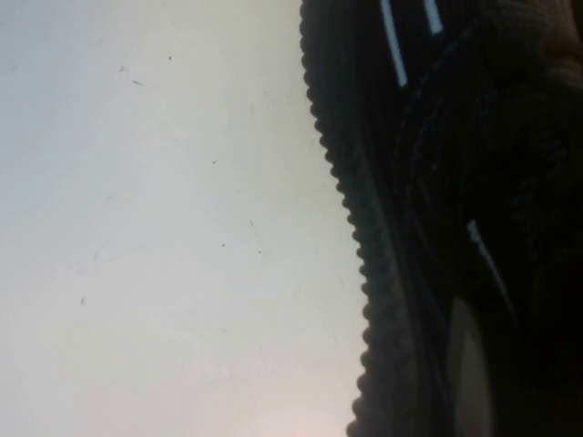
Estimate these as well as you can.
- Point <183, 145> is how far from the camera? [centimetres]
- The camera is 35.2 centimetres from point <183, 145>.
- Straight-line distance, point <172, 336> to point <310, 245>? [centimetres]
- They're about 11.2 centimetres apart.
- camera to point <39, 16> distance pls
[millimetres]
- 322 millimetres or so.
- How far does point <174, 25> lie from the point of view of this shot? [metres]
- 0.353 metres from the camera.
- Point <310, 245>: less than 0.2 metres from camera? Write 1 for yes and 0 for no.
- 0
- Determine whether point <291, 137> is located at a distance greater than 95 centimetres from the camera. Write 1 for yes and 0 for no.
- 0
